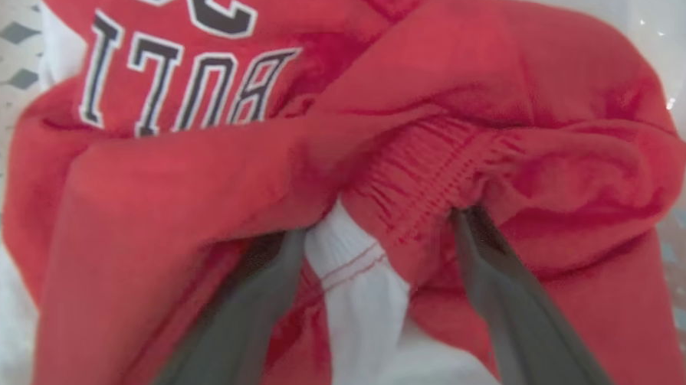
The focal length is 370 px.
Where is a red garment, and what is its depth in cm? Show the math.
Location: (378, 101)
Edges: (8, 186), (680, 186)
Apparent span = 680 - 8 = 672 px
Actual span ≈ 16.7 cm
Distance from the camera = focal length * actual span / apparent span = 370 * 16.7 / 672 = 9.2 cm
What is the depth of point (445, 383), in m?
0.10
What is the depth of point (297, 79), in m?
0.09
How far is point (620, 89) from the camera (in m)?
0.09
